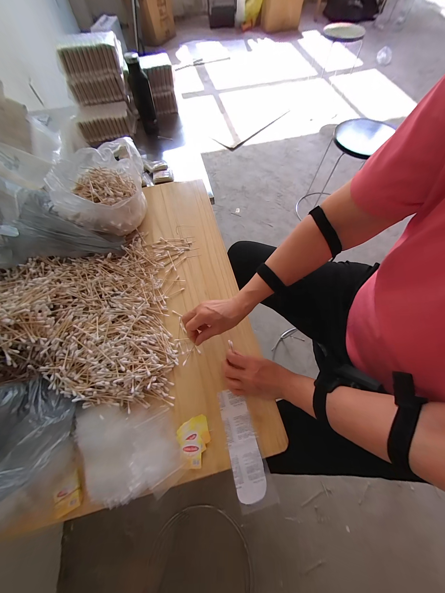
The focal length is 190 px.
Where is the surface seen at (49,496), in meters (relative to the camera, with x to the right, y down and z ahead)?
(-0.286, 0.330, 0.320)

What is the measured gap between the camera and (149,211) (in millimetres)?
591

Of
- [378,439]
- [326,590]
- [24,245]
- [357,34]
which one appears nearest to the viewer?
[378,439]

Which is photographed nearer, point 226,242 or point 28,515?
point 28,515

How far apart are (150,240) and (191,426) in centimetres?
46.2

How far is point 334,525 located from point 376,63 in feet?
9.88

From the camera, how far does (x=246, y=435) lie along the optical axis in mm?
363

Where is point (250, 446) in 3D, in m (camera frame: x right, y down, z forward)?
(0.051, 0.276, 0.356)

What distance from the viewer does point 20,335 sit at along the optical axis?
358mm

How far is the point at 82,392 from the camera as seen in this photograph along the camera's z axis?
349 millimetres

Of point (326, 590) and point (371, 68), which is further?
point (371, 68)

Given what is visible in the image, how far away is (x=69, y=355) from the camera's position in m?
0.38

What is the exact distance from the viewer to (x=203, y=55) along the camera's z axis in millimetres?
1864

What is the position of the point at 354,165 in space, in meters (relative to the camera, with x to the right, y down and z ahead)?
(0.840, -0.838, 1.232)

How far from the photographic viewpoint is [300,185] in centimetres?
125.3

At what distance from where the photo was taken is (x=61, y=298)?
0.42 m

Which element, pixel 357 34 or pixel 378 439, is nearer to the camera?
pixel 378 439

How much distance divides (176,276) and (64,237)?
0.862 feet

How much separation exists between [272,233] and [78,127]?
38.48 inches

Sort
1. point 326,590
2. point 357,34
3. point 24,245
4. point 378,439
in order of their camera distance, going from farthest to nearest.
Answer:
point 357,34 → point 326,590 → point 24,245 → point 378,439

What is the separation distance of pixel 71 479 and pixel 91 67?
123.2 cm

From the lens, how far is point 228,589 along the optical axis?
59.4cm

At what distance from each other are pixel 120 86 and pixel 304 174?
1.08 meters
